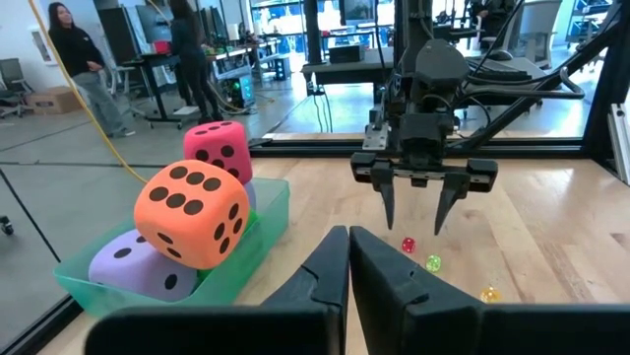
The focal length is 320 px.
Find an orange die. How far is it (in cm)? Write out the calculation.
Pixel: (191, 212)
Endpoints: (144, 187), (240, 235)
Size in the image = sqrt((240 - 144)^2 + (235 - 187)^2) = 107 px
True size ≈ 10.0 cm
Depth = focal length * true size / size in the image = 320 * 10.0 / 107 = 29.9 cm
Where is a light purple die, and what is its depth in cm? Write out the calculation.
Pixel: (130, 266)
Endpoints: (98, 252), (196, 277)
Size in the image = sqrt((196 - 98)^2 + (277 - 252)^2) = 101 px
True size ≈ 10.6 cm
Depth = focal length * true size / size in the image = 320 * 10.6 / 101 = 33.6 cm
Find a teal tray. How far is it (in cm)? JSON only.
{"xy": [101, 299], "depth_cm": 33.2}
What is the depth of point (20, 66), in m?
5.04
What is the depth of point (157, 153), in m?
3.29
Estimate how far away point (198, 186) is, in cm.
29.3
